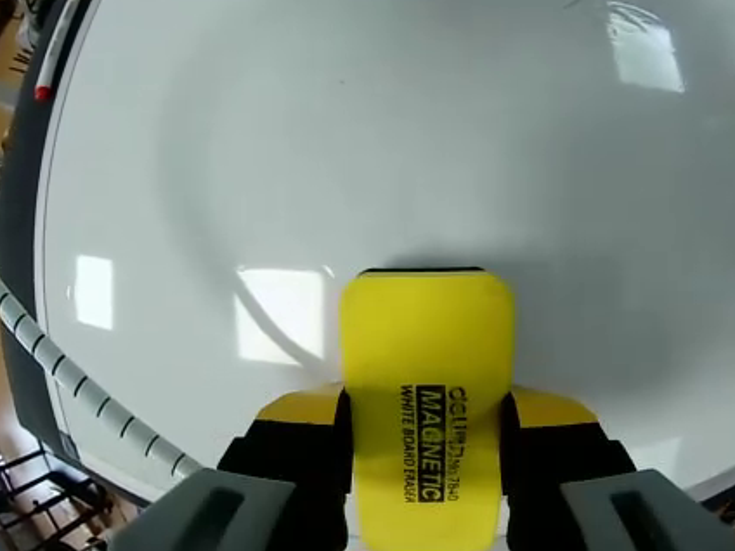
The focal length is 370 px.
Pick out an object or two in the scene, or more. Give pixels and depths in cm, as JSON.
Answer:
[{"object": "yellow eraser", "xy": [427, 364], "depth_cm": 9.8}]

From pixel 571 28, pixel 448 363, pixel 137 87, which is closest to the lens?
pixel 448 363

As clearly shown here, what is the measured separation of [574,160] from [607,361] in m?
0.084

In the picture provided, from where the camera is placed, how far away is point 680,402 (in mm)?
116

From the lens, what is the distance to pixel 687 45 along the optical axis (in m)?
0.105

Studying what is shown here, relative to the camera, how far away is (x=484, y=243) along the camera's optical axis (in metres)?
0.131

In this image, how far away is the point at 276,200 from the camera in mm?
144

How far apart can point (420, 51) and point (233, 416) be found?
0.594 ft

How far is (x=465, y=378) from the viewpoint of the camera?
0.097 m

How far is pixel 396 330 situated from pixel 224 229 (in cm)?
9.2

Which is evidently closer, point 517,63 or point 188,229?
point 517,63

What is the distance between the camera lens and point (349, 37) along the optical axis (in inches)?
5.39

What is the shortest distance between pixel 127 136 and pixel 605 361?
0.258 meters

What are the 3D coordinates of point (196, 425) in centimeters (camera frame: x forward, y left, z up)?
(15.7, 8.6, -7.5)

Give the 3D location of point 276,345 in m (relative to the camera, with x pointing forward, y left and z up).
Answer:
(0.147, 0.038, -0.029)

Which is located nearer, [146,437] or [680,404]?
[680,404]

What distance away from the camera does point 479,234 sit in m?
0.131

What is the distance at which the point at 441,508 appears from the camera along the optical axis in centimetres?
9.8
